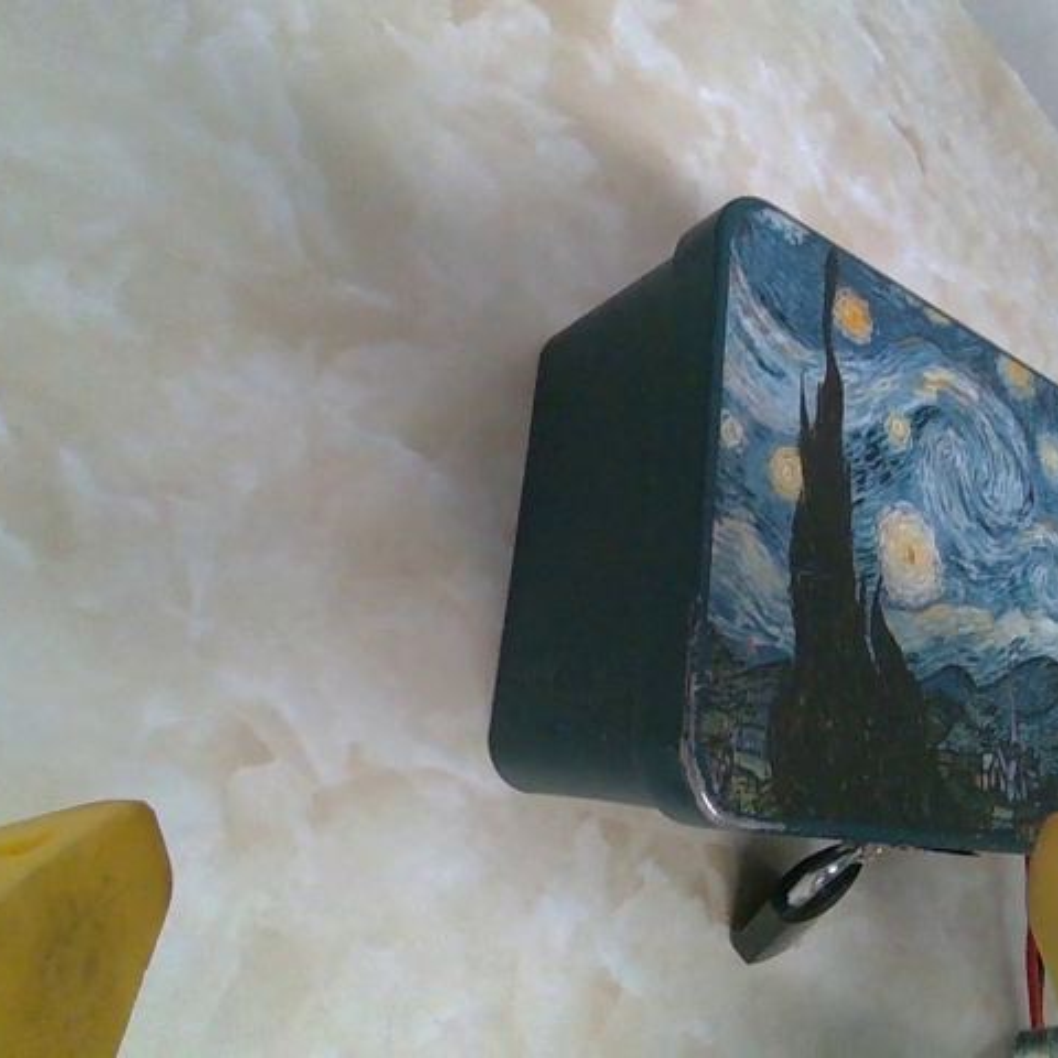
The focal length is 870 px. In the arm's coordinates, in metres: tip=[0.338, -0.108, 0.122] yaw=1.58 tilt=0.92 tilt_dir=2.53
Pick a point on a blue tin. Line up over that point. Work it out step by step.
Blue tin: at (893, 530)
Going straight down, the gripper lands at: (277, 806)
Gap right in the image ≈ 0.103 m
Gap up in the image ≈ 0.059 m
Image right, in the arm's axes = (cos(yaw), sin(yaw)) = (cos(1.58), sin(1.58)) = (-0.009, 1.000)
Image up, in the arm's axes = (-sin(yaw), cos(yaw)) = (-1.000, -0.009)
Move = gap right × image right + gap up × image up = 0.103 × (-0.009, 1.000) + 0.059 × (-1.000, -0.009) = (-0.060, 0.102) m
Goal = tip + move = (0.338, -0.108) + (-0.060, 0.102) = (0.278, -0.006) m
Length of the move = √((-0.060)² + 0.102²) = 0.118 m
Lined up to begin with (within 0.02 m)? 0.118 ≥ 0.02, so no
